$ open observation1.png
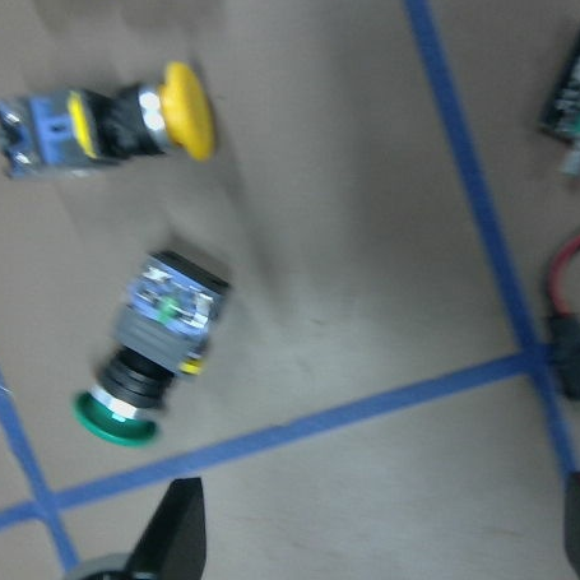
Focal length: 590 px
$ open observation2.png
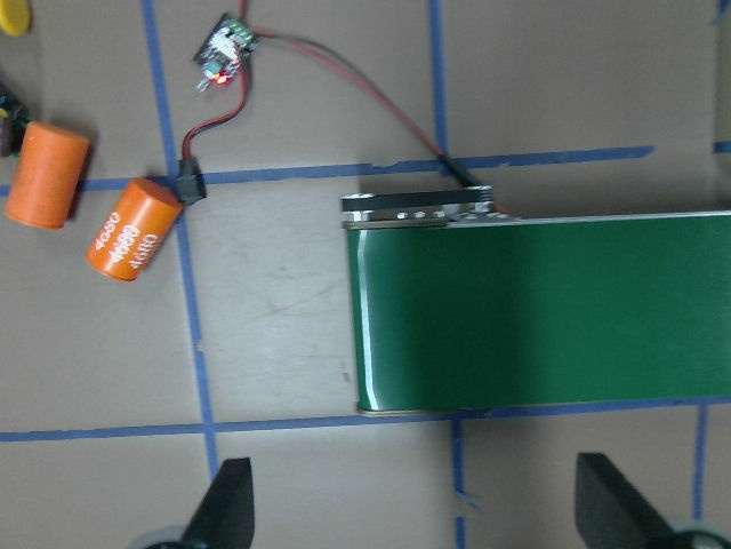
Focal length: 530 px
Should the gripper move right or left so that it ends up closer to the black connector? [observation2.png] left
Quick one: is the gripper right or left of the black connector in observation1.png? left
